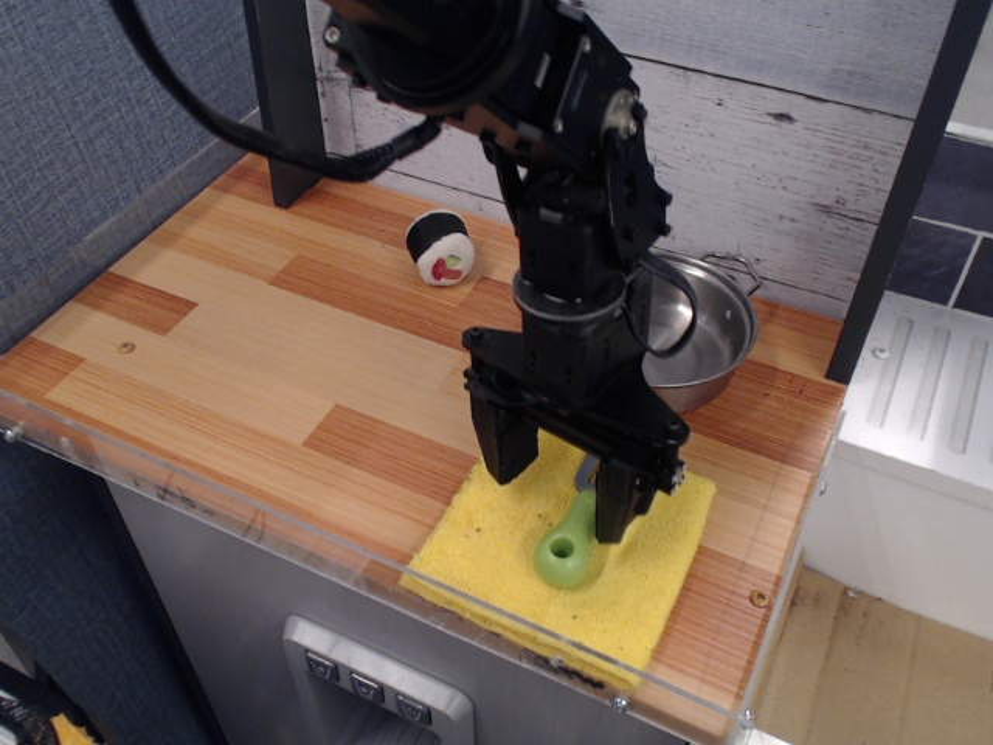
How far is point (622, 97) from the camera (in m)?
0.280
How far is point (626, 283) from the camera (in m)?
0.338
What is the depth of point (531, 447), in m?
0.416
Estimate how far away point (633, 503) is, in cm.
35.5
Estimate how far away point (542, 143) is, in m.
0.257
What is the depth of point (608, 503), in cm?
36.2
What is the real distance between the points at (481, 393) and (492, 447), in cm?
2.7
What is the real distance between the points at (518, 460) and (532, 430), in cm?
1.4
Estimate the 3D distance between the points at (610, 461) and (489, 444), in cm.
6.4
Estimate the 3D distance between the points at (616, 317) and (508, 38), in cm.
14.5
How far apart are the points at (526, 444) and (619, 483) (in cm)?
7.0
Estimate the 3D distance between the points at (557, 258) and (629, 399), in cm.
6.6
